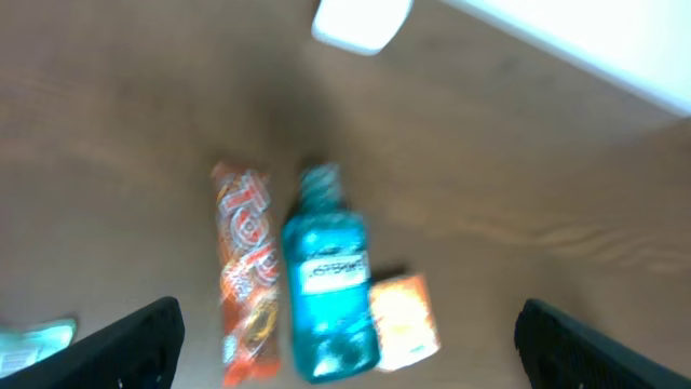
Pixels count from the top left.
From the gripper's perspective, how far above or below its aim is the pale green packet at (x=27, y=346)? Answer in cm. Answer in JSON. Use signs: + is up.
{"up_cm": -12}
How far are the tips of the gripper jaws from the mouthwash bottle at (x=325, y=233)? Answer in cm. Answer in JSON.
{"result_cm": 21}
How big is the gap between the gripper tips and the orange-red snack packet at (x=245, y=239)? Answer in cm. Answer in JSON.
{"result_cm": 20}
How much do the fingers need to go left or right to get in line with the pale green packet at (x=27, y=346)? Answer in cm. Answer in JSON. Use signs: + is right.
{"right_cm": -21}
